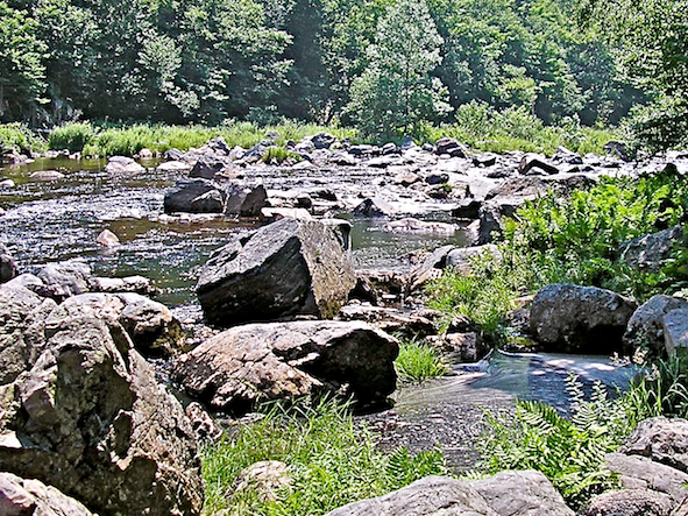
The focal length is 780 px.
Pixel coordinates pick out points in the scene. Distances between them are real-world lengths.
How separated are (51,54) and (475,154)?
31210mm

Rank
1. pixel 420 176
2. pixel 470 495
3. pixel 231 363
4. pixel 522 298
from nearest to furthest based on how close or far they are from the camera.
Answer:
pixel 470 495 → pixel 231 363 → pixel 522 298 → pixel 420 176

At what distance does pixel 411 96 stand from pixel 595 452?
51021 mm

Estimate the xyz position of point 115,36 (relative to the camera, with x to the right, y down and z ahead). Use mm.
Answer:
(-16984, -16516, 58738)

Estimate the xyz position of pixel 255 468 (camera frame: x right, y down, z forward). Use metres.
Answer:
(-0.64, 1.54, 5.78)

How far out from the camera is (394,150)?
44.8m

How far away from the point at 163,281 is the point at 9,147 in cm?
2517

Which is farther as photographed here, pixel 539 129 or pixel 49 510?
pixel 539 129

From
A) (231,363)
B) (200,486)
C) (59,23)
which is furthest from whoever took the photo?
(59,23)

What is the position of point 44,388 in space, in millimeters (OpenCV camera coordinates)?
(-1590, 693, 4253)

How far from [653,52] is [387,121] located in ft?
135

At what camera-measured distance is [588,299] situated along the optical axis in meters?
8.65

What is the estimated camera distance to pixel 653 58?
12658 mm

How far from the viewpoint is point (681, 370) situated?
21.5 ft

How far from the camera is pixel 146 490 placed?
4.64 m

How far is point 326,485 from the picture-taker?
5.11 m

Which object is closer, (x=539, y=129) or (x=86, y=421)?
(x=86, y=421)

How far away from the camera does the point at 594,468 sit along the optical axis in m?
4.59

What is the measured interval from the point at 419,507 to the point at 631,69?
11728 millimetres

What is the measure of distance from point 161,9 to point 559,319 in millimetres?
62279

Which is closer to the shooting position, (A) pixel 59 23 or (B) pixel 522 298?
(B) pixel 522 298

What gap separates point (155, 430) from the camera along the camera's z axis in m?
4.78

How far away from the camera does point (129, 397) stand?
464 cm
